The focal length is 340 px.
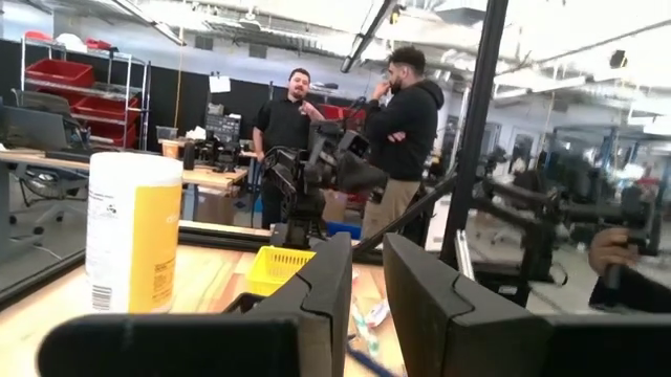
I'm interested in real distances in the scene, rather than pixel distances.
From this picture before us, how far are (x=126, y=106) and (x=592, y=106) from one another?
554.6 cm

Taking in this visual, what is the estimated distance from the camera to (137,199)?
1.334 feet

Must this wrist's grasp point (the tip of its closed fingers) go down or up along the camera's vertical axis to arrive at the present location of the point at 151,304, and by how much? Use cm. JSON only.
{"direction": "down", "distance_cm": 13.0}

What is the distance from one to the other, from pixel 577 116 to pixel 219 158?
13.661ft

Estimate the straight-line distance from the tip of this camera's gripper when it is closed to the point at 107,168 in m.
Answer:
0.407

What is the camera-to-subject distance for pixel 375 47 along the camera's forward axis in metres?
4.611

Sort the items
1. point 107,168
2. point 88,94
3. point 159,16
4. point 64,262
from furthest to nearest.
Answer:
point 159,16 → point 88,94 → point 64,262 → point 107,168

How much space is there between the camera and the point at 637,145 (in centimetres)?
371.1

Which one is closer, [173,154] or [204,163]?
[173,154]

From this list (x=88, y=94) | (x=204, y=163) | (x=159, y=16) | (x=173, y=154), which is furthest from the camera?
(x=159, y=16)

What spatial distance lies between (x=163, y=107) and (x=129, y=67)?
63.6cm

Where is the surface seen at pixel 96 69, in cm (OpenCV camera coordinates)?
(-293.6, -148.8, 408.8)

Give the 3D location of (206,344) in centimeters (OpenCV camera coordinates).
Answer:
(-1.4, 1.6, 3.5)

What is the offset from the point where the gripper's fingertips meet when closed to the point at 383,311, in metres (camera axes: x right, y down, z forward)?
(0.061, 0.172, 0.430)

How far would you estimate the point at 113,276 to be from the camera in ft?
1.362

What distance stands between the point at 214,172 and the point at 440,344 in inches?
95.57

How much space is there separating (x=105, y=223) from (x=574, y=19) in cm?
442.7

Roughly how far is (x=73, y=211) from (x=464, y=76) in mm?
4769

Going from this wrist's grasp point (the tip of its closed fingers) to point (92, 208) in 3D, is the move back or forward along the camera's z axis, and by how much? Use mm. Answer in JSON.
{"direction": "forward", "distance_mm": 298}

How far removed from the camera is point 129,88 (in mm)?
4087

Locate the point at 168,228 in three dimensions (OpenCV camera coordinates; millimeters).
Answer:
(-223, 49, 444)

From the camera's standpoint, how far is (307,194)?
73.9 cm

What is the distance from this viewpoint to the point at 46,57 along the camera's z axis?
4070 millimetres

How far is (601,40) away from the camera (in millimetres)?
3625

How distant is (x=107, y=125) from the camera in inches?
144.76

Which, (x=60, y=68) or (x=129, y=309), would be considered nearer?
(x=129, y=309)

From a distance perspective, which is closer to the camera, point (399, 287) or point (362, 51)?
point (399, 287)
